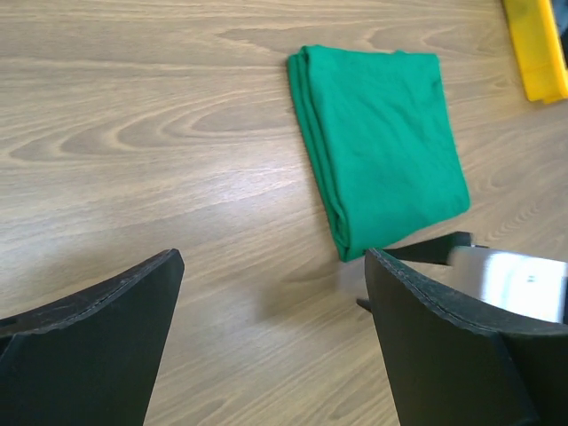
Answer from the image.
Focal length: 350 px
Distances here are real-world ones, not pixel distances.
**I'm wondering how far the spot at x=325, y=85 is from the spot at x=261, y=284. No need to be exact. Tell me briefly.**
Looks like 19 centimeters.

**What depth does the camera see the spot at x=169, y=264 at? No need to be exact. Tell me briefly.**
Maybe 14 centimeters.

**I'm trying to tell which is farther from the camera, the spot at x=198, y=268 or the spot at x=325, y=85. Tell me briefly.**
It would be the spot at x=325, y=85.

**Estimate how far the spot at x=198, y=268 lies from the spot at x=169, y=264 in the physical scene. No need to be exact. Tell me briefly.**
Approximately 14 centimeters.

**Does the camera see the spot at x=261, y=284 at a greater distance than the spot at x=381, y=149? Return a boolean.**
false

**What's the camera depth reading for the spot at x=403, y=12? No need to be exact. Tell me briefly.**
44 centimeters.

**Measure the spot at x=381, y=149 to the spot at x=403, y=12, straight line. No need to be exact. Tell me briefly.**
Close to 22 centimeters.

**Depth of the spot at x=209, y=178 from the viewer? No need to be exact. Tell me briefly.**
Somewhere near 28 centimeters.

